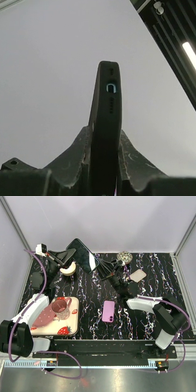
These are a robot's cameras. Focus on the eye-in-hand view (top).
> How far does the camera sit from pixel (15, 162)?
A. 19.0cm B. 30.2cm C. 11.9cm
B
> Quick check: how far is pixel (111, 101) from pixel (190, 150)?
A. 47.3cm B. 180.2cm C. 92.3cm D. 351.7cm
C
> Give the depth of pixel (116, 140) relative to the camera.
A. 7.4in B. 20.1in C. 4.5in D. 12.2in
C
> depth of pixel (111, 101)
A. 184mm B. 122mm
B
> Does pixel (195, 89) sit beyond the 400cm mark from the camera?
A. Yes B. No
B
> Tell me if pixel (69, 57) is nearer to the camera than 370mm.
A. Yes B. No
B
